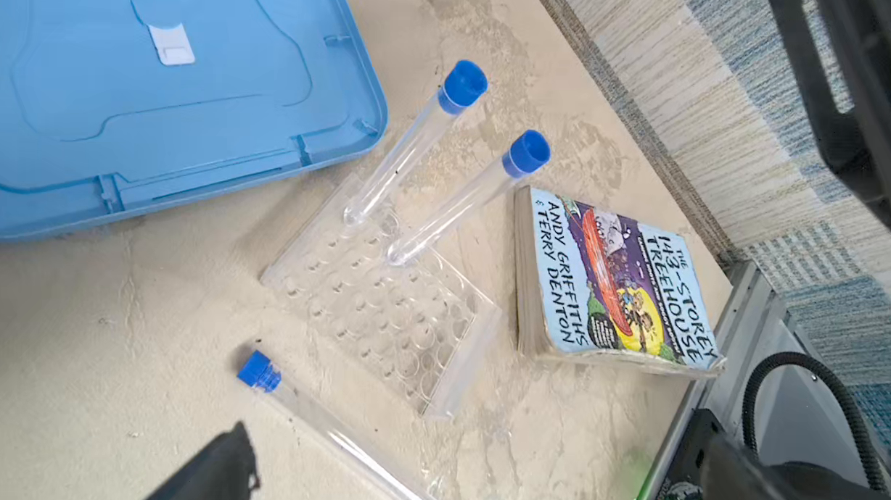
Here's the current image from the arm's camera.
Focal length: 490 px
Does the test tube seen at 464,86 miss out on being the less distant of it and the book seen at 609,303 from the lens?
no
Turning the picture a quarter turn counterclockwise, is the test tube seen at 464,86 then below or above the pale blue plastic lid seen at 116,50?
above
Is it wrong to say the book seen at 609,303 isn't to the right of the pale blue plastic lid seen at 116,50?
yes
To shift the view from the test tube seen at 464,86 toward the book seen at 609,303, should the camera pan right or left?
right
